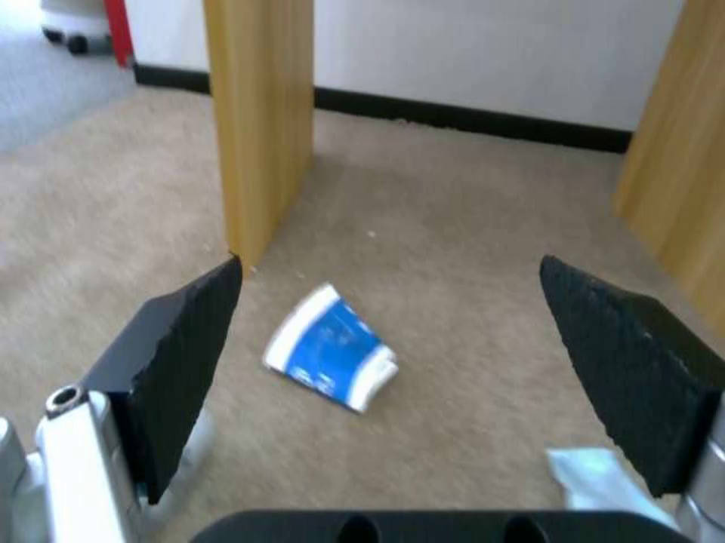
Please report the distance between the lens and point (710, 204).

536 mm.

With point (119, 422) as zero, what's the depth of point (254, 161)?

413 mm.

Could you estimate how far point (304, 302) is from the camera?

499 mm.

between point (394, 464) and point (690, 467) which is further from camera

Point (394, 464).

